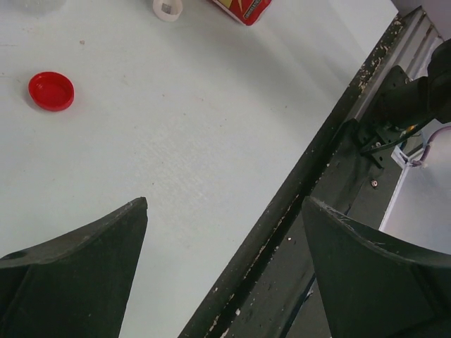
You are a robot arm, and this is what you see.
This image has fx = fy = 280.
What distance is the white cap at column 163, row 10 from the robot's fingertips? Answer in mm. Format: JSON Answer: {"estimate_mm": 251}
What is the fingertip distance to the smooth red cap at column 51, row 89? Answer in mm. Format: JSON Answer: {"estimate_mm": 189}
